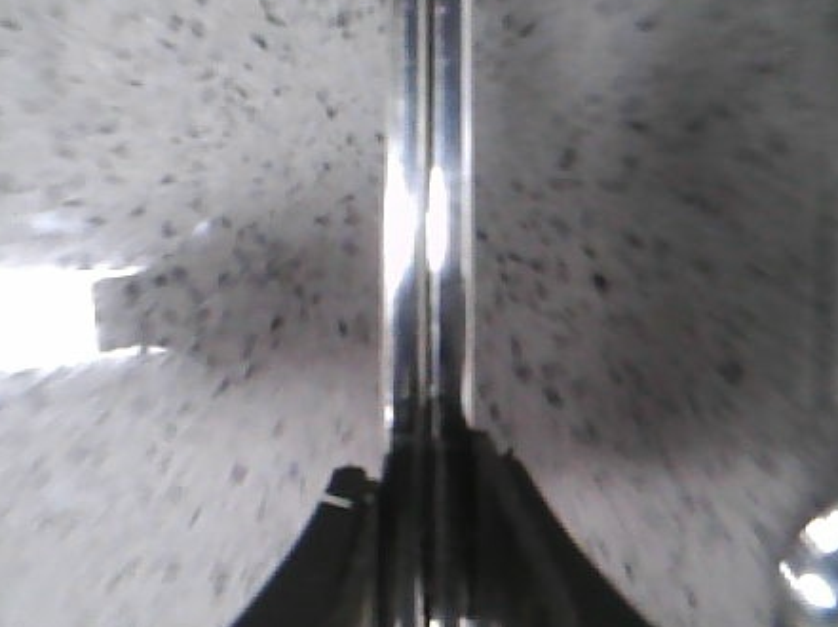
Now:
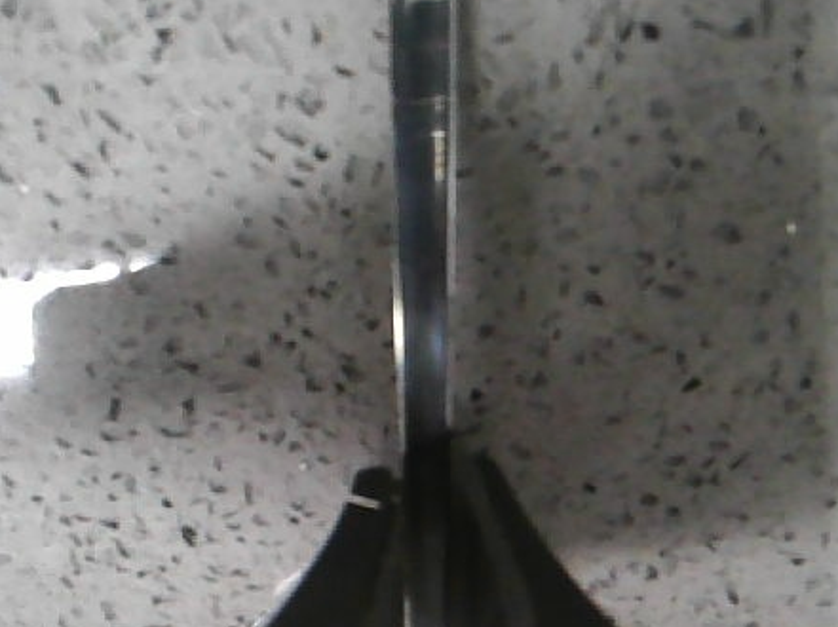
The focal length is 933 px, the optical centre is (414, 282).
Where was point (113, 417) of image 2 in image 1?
[564, 164]
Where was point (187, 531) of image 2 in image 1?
[602, 277]
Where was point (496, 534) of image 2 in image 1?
on the gripper
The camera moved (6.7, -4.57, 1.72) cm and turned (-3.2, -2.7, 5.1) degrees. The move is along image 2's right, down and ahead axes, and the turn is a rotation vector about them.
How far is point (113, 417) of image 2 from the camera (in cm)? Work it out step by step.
Match in image 1: (564, 164)
Lens distortion: small
With the camera's turn undone = (564, 164) rotated by (3.2, 2.7, -5.1) degrees = (597, 94)
Shift in x = 597 − 113 = 484 px
Pixels from centre = 597 − 414 = 183 px
Depth = (focal length × move right − pixels from centre × move ahead) ÷ shift = (933 × 6.7 − 183 × 1.72) ÷ 484 = (6251.1 − 314.76) ÷ 484 = 5936.34 ÷ 484 = 12.3 cm
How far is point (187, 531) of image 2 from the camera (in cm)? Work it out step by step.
Match in image 1: (602, 277)
Lens distortion: small
With the camera's turn undone = (602, 277) rotated by (3.2, 2.7, -5.1) degrees = (645, 206)
Shift in x = 645 − 187 = 458 px
Pixels from centre = 645 − 414 = 231 px
Depth = (focal length × move right − pixels from centre × move ahead) ÷ shift = (933 × 6.7 − 231 × 1.72) ÷ 458 = (6251.1 − 397.32) ÷ 458 = 5853.78 ÷ 458 = 12.8 cm
